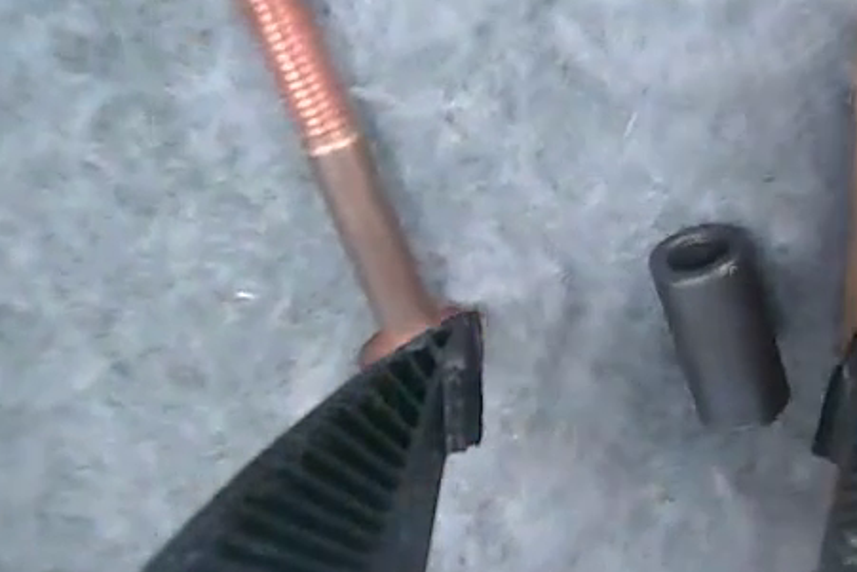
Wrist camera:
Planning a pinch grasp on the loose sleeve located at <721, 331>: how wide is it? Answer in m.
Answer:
The real-world width of the loose sleeve located at <721, 331> is close to 0.020 m.
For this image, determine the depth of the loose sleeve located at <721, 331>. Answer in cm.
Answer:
The camera sees the loose sleeve located at <721, 331> at a depth of 15.3 cm.
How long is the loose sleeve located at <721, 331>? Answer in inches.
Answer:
The span of the loose sleeve located at <721, 331> along its longest direction is 1.5 in.
